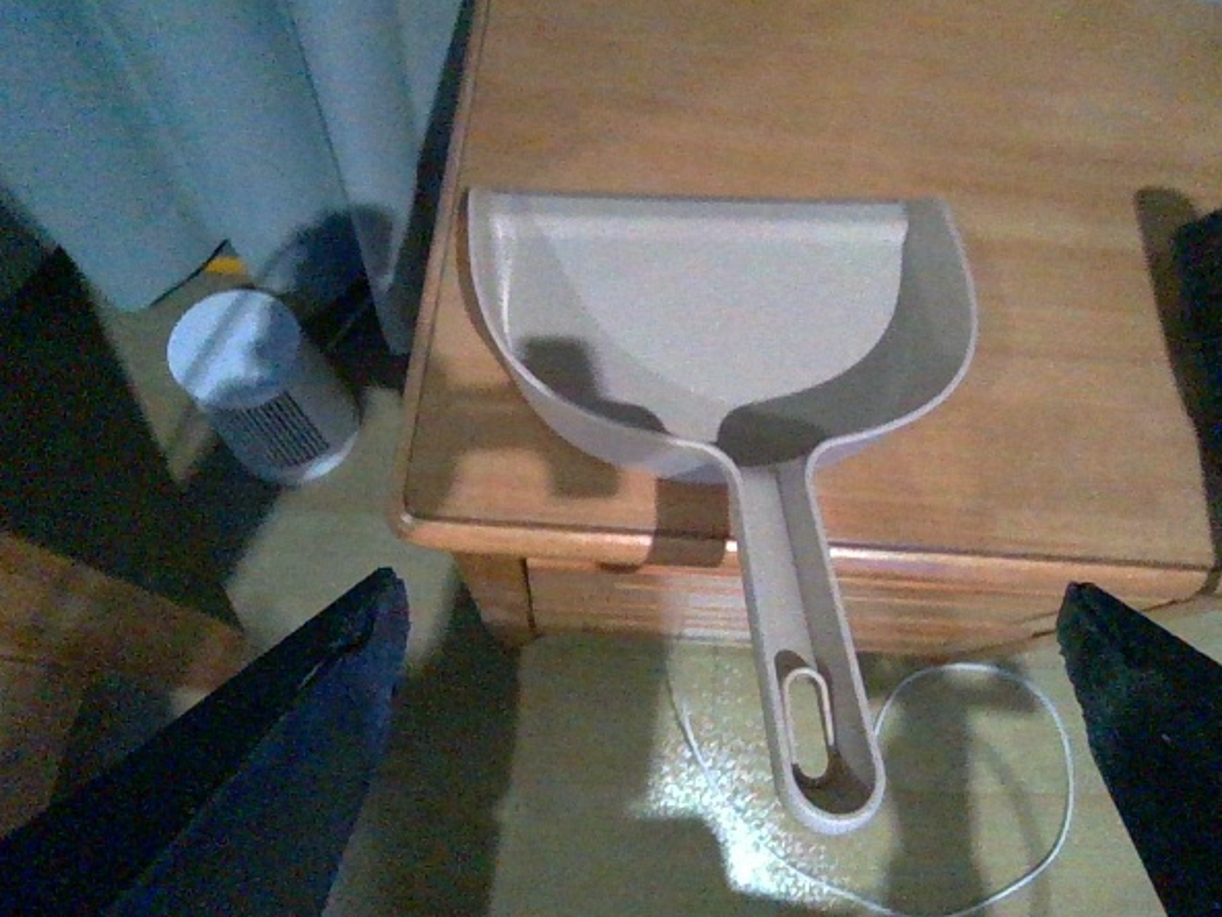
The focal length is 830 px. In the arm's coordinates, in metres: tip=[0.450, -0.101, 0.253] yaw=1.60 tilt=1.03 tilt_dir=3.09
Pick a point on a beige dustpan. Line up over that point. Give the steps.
Beige dustpan: at (702, 329)
Going straight down, the gripper lands at: (533, 843)
Error right in the image: about 0.046 m
Error up in the image: about 0.204 m
Image right, in the arm's axes = (cos(yaw), sin(yaw)) = (cos(1.60), sin(1.60)) = (-0.029, 1.000)
Image up, in the arm's axes = (-sin(yaw), cos(yaw)) = (-1.000, -0.029)
Move = error right * image right + error up * image up = 0.046 * (-0.029, 1.000) + 0.204 * (-1.000, -0.029) = (-0.205, 0.040) m
Target = tip + move = (0.450, -0.101) + (-0.205, 0.040) = (0.245, -0.061) m
Length of the move = sqrt((-0.205)^2 + 0.040^2) = 0.209 m
Lined up before the move (within 0.02 m)? 0.209 >= 0.02, so no
